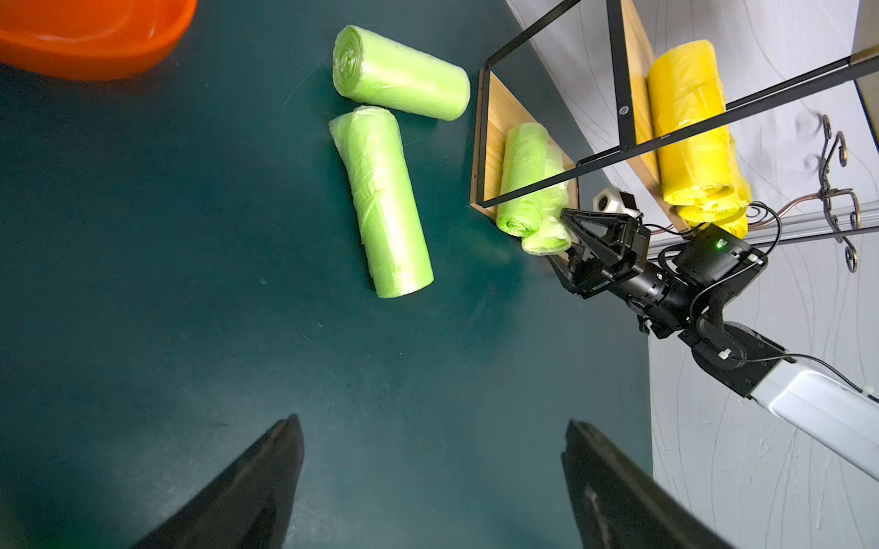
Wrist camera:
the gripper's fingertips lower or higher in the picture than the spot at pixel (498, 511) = higher
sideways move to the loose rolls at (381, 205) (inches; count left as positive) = +1.6
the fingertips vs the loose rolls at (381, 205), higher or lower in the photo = lower
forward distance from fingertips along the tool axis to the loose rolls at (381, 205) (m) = 0.171
